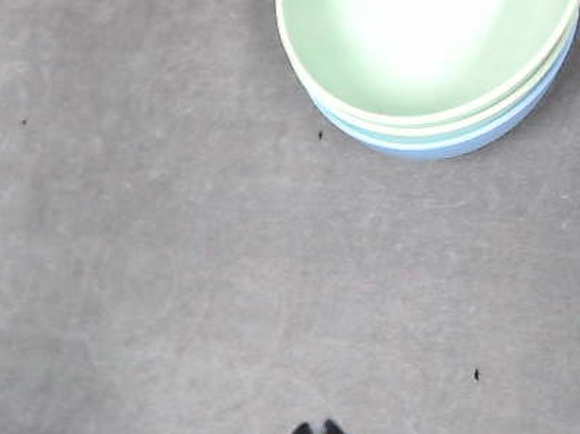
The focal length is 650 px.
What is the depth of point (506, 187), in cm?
34.6
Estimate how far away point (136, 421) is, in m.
0.383
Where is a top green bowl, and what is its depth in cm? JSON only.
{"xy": [398, 47], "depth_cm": 35.3}
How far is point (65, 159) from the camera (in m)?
0.434
